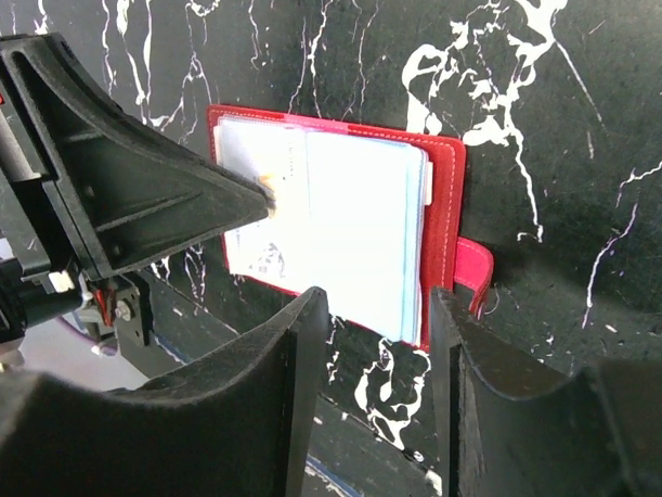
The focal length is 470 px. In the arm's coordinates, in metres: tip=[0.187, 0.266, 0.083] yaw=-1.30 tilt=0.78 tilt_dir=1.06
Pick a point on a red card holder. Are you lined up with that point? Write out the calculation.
Red card holder: pixel (457, 260)
Going straight down, the gripper lands at: (470, 237)
Gap right in the picture ≈ -0.004 m
Gap up in the picture ≈ -0.011 m
Picture right, in the arm's axes = (cos(yaw), sin(yaw)) = (cos(-1.30), sin(-1.30)) = (0.267, -0.964)
Picture up, in the arm's axes = (-sin(yaw), cos(yaw)) = (0.964, 0.267)
Move = gap right × picture right + gap up × picture up = -0.004 × (0.267, -0.964) + (-0.011) × (0.964, 0.267) = (-0.012, 0.001) m
Goal = tip + move = (0.187, 0.266) + (-0.012, 0.001) = (0.175, 0.267) m
Length of the move = √((-0.012)² + 0.001²) = 0.012 m
Lined up (within 0.02 m)? 0.012 < 0.02, so yes
